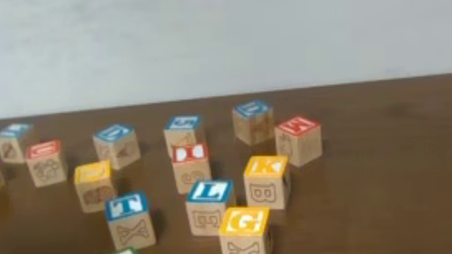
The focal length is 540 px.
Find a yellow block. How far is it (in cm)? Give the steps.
Location: (246, 219)
Edges: (221, 221), (268, 221)
Size in pixels = 268 - 221 = 47 px
Physical size: about 3.1 cm
Depth = focal length * physical size / size in pixels = 540 * 3.1 / 47 = 35.6 cm
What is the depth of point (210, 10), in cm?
57.2
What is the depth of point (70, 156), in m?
0.54
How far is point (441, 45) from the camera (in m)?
0.57
